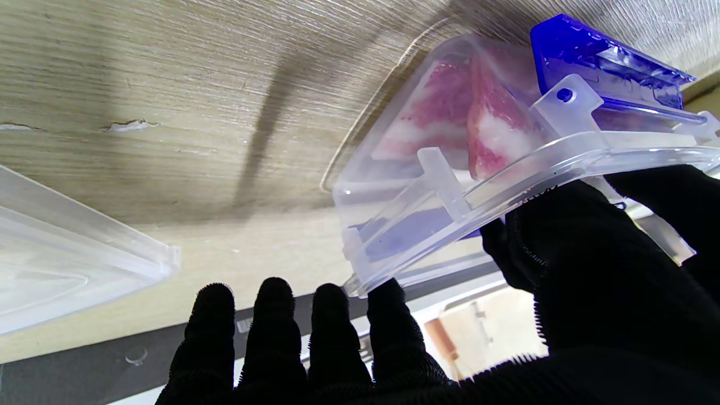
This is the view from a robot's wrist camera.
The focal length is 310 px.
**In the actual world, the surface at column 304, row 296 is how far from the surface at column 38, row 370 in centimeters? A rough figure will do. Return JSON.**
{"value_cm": 31}

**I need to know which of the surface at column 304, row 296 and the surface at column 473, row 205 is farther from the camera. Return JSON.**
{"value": "surface at column 304, row 296"}

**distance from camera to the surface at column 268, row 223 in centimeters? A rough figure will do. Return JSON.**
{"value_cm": 21}

